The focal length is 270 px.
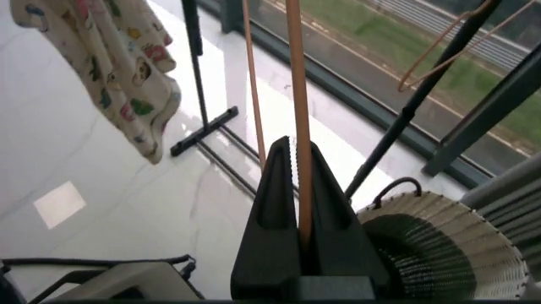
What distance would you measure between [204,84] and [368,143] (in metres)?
0.946

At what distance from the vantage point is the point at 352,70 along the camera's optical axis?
4.916 ft

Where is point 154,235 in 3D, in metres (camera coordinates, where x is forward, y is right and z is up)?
(1.081, -0.462, -0.331)

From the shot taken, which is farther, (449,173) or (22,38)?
(22,38)

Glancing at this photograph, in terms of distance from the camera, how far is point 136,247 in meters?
1.049

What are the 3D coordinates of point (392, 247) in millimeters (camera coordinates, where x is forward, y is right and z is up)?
(1005, 450, -354)

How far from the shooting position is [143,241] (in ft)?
3.488

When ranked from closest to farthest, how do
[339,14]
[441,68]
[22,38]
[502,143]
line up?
[441,68] < [502,143] < [339,14] < [22,38]

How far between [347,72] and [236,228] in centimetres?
103.1

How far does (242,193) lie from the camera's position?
3.953 feet

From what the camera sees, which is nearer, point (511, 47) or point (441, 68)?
point (441, 68)

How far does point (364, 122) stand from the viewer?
1478mm

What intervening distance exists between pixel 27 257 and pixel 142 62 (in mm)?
953

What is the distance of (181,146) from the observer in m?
1.260

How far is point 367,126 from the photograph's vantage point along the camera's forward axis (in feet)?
4.807

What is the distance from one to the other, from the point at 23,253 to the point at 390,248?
1364 mm

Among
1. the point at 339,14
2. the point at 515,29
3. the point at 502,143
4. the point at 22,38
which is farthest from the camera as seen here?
the point at 22,38

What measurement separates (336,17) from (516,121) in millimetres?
909

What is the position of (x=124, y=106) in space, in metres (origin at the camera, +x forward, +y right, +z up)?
(0.560, -0.301, 0.093)

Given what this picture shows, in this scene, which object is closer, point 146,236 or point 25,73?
point 146,236

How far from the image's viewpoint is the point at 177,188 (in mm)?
1194

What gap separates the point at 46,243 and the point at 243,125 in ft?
3.116

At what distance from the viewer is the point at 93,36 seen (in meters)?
0.454
